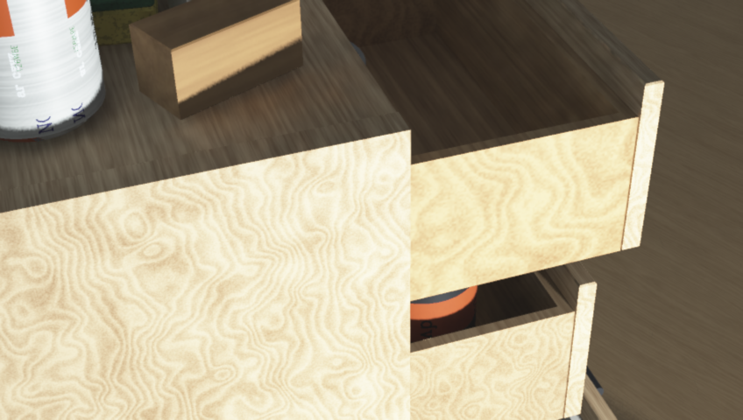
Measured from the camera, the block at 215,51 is 59.3cm away.
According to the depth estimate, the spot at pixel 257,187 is 57.7cm from the camera.
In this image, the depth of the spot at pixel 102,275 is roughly 57.7cm.
